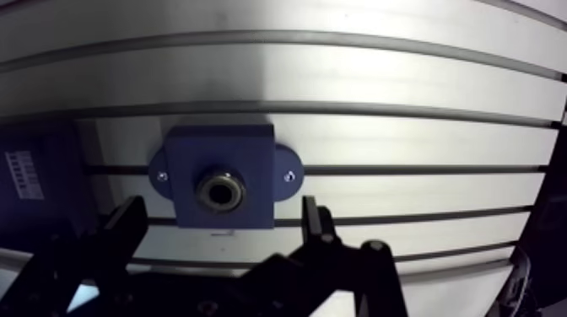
**I wonder if pixel x=52, y=201 is further away from the camera than pixel x=521, y=253.
Options: No | Yes**
No

**How far off is pixel x=324, y=16 from whoever took this picture?
Options: 19.8 centimeters | 28.8 centimeters | 13.6 centimeters**
19.8 centimeters

**Work out how far pixel x=152, y=119 is from the camera's viewpoint.
Options: 5.0 centimeters | 22.5 centimeters | 8.3 centimeters | 13.7 centimeters**
22.5 centimeters

**Is the distance from the camera to pixel x=294, y=254 smaller than the distance from the camera to pixel x=153, y=222?
Options: Yes | No**
Yes

